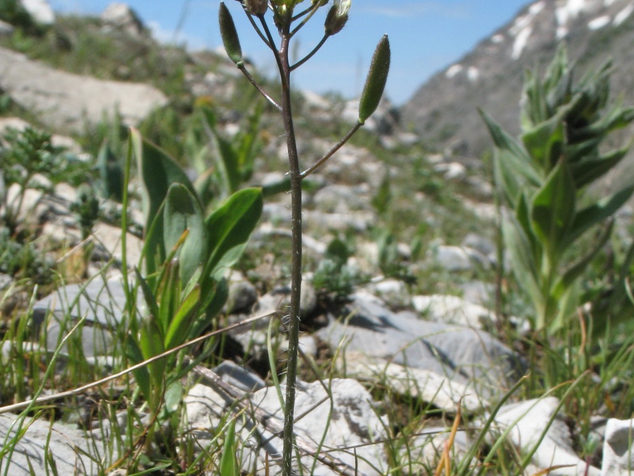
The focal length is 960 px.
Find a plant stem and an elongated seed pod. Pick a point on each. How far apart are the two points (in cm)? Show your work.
Plant stem: pixel (294, 338), depth ≈ 11.1 cm
Elongated seed pod: pixel (375, 79), depth ≈ 10.6 cm
Offset in the image plane ≈ 3.0 cm
Depth offset = 11.1 − 10.6 = 0.5 cm
Straight-line distance = √(offset in the image plane² + depth offset²) = √(3.0² + 0.5²) = 3.0 cm
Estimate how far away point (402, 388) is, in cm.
20.3
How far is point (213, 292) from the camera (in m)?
0.185
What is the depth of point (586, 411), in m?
0.199
